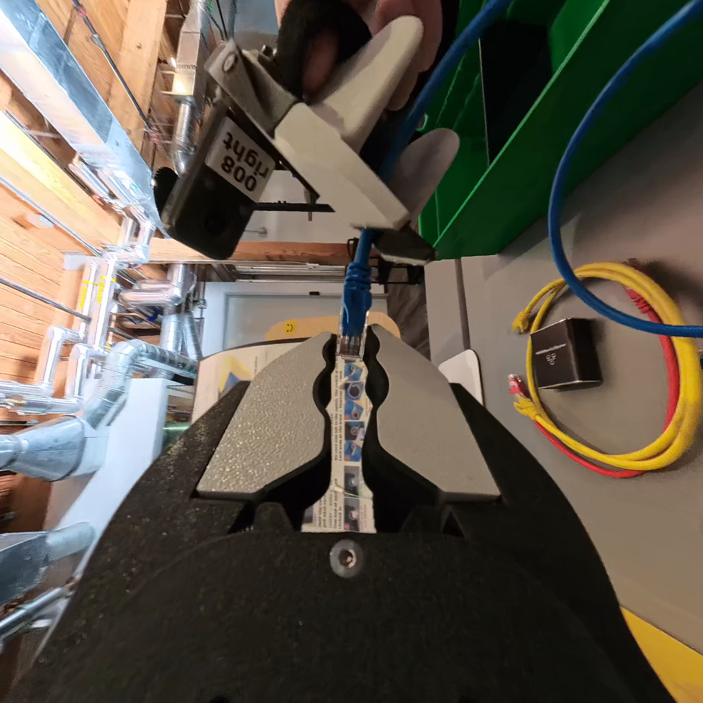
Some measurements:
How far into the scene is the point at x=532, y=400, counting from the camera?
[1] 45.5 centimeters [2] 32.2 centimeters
[2]
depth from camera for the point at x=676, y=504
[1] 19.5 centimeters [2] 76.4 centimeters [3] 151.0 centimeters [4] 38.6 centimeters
[1]
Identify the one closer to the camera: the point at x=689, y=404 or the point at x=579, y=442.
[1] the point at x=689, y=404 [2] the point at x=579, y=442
[1]
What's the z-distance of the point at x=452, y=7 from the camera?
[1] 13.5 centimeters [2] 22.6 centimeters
[1]
